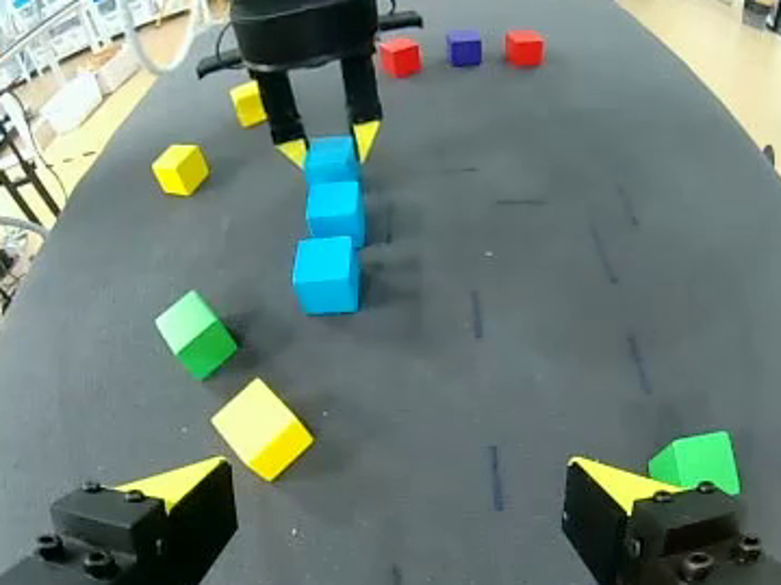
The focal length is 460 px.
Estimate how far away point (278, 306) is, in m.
0.26
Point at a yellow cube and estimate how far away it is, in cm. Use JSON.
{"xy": [259, 427], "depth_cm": 18.3}
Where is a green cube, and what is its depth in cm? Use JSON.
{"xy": [196, 336], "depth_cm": 21.4}
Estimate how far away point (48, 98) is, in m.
2.49
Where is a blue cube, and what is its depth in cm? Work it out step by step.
Position in the image: (326, 271)
Endpoints: (326, 239), (326, 313)
Apparent size = 313 − 239 = 74 px
True size ≈ 4.0 cm
Depth = focal length × true size ÷ apparent size = 460 × 4.0 ÷ 74 = 24.9 cm
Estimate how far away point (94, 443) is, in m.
0.21
